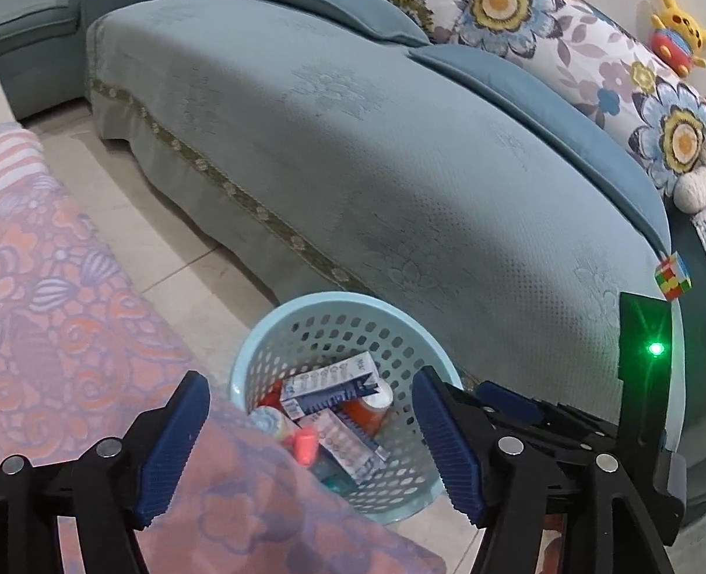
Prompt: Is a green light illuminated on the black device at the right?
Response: Yes, a green light is illuminated on it.

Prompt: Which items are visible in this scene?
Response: The scene shows a covered sofa with cushions, a patterned pink fabric, a perforated container holding boxes and bottles, a yellow toy, a multicoloured cube and a black gripper.

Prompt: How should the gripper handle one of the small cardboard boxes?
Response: It should grasp the box gently by two opposite sides so that the cardboard is not crushed.

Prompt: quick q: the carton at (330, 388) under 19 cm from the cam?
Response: no

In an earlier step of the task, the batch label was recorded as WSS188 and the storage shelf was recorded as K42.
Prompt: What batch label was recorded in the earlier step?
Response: The batch label recorded was WSS188.

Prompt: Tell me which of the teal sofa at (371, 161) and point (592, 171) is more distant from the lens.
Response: point (592, 171)

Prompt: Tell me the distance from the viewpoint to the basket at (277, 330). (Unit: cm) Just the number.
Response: 38.7

